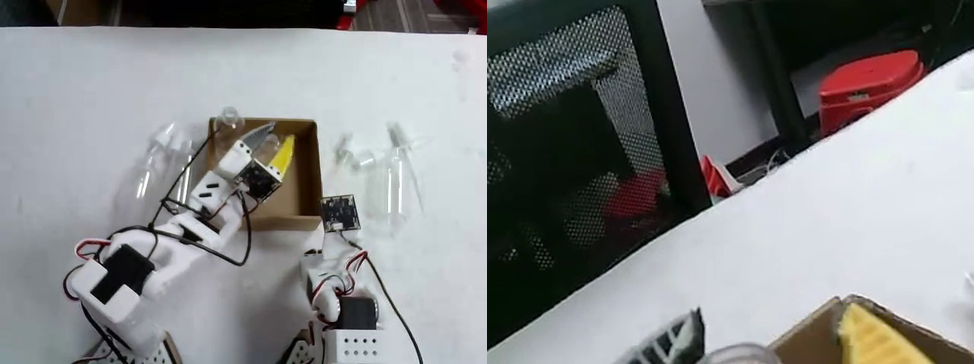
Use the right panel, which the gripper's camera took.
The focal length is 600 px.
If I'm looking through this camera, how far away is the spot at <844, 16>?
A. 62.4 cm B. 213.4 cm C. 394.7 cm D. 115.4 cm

B

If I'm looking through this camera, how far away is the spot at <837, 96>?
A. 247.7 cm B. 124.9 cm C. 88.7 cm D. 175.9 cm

D

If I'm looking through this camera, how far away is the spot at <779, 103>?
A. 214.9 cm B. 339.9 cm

A

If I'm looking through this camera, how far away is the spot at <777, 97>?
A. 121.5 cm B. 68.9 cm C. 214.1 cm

C

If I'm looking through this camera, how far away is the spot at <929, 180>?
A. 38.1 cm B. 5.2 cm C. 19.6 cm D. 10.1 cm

A

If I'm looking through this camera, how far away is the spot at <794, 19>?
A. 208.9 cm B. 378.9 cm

A

